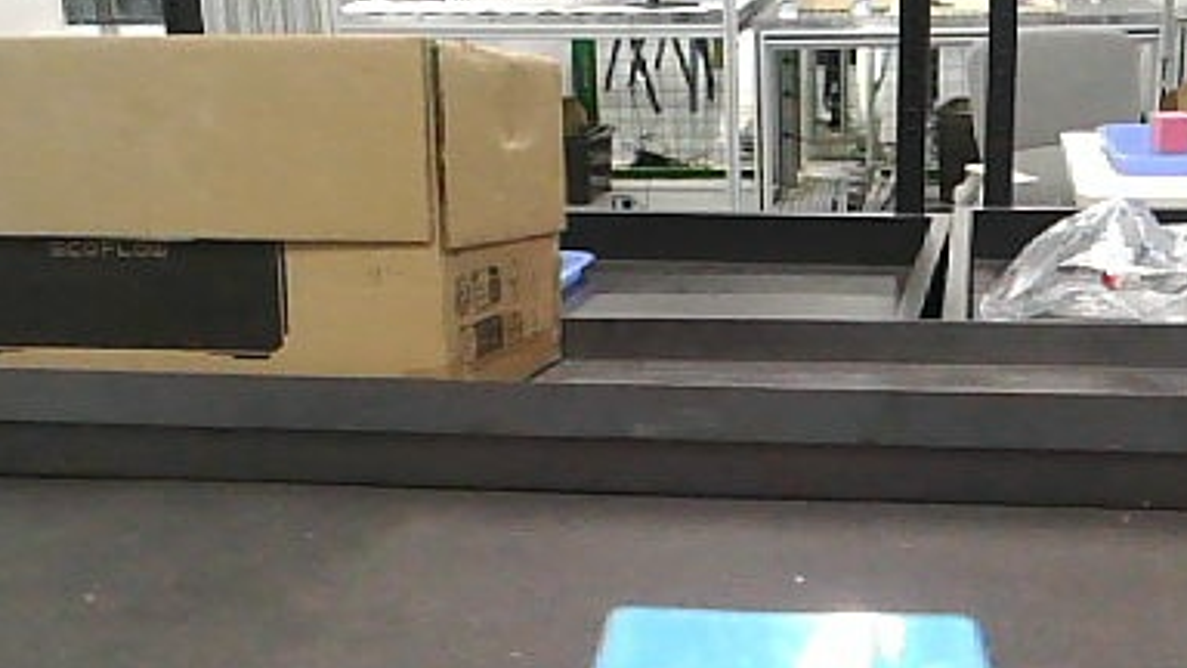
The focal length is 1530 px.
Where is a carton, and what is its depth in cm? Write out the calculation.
Location: (174, 205)
Edge pixels: (177, 38), (177, 369)
Size in pixels = 369 - 38 = 331 px
True size ≈ 21.6 cm
Depth = focal length × true size / size in pixels = 1530 × 21.6 / 331 = 99.8 cm
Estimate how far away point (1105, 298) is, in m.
1.575
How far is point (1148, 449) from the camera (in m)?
0.931
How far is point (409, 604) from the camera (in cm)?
84.9
